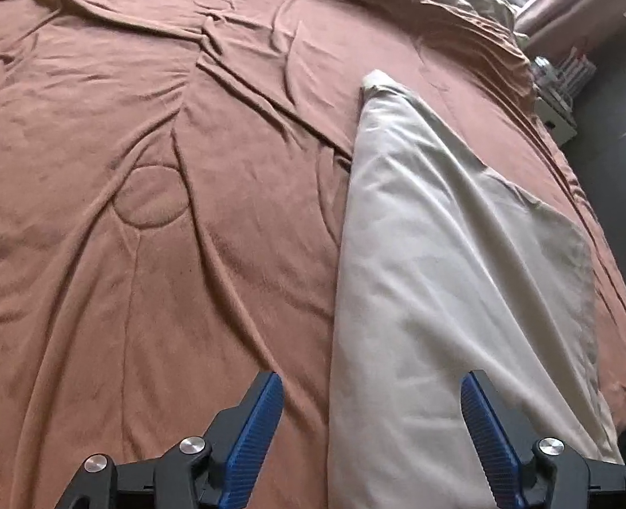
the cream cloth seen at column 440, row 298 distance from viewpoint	21 cm.
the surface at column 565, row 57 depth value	129 cm.
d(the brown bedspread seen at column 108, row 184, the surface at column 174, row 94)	11 cm.
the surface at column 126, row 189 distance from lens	21 cm.
